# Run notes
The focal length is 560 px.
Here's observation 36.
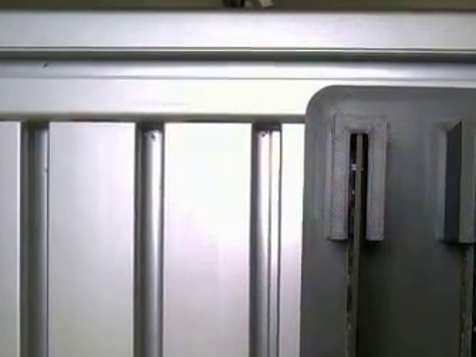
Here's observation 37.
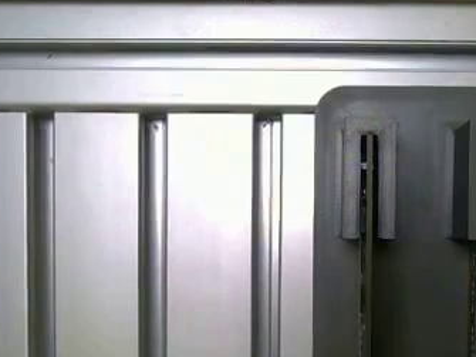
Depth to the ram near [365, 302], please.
0.162 m

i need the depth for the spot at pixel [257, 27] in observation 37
0.197 m

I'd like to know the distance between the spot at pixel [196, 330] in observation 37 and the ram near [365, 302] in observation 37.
0.064 m

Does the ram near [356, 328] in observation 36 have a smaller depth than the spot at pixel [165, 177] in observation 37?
Yes

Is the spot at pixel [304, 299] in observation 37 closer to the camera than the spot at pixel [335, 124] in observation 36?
No

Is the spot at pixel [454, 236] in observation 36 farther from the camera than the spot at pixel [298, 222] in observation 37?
No

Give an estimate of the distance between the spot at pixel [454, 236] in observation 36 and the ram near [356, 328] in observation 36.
0.040 m

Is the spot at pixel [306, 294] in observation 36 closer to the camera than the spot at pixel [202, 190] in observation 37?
Yes

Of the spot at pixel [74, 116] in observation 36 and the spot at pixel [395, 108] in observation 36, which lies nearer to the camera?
The spot at pixel [395, 108] in observation 36

